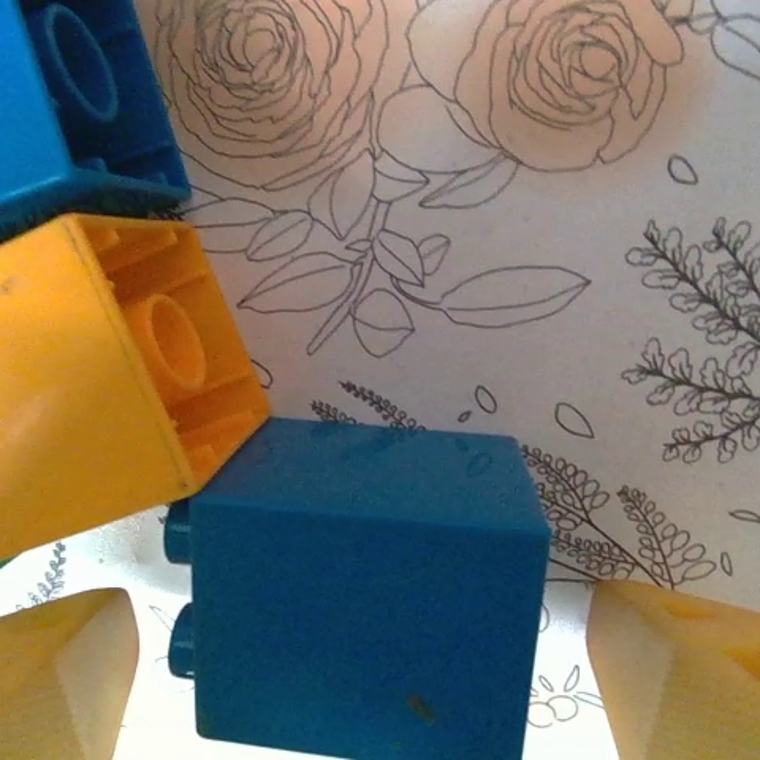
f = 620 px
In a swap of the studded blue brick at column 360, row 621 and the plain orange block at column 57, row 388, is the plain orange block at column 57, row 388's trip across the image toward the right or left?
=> right
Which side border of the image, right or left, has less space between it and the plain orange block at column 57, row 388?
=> left
